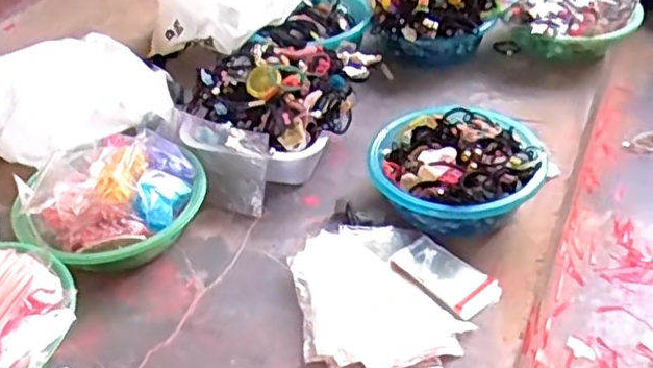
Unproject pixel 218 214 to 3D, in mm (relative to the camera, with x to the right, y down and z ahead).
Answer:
(-150, 42, 954)

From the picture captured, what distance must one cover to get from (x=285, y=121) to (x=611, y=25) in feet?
2.002

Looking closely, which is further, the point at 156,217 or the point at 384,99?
the point at 384,99

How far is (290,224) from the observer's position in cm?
93.6

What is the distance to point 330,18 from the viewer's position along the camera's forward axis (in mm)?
1269

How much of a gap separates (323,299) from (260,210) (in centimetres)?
19.9

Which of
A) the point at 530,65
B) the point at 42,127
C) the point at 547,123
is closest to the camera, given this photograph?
the point at 42,127

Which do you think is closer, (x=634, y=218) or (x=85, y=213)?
(x=85, y=213)

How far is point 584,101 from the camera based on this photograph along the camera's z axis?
3.695 ft

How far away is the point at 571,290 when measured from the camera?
41.99 inches

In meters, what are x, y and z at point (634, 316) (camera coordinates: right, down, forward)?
(0.453, 0.195, 1.016)

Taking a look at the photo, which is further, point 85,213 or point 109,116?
point 109,116

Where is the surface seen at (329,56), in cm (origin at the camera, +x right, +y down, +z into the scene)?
(0.5, -19.4, 105.6)

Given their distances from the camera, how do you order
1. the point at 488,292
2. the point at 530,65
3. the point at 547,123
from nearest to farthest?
1. the point at 488,292
2. the point at 547,123
3. the point at 530,65

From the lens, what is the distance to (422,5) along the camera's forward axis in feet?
3.769

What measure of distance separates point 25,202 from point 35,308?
0.705ft

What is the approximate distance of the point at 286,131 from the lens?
947 mm

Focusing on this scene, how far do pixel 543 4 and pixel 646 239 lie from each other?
43.1 cm

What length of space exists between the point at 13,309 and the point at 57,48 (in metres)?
0.569

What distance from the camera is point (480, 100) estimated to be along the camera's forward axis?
1161mm

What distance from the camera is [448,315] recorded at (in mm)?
788

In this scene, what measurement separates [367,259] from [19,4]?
3.689ft

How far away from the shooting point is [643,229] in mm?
1167
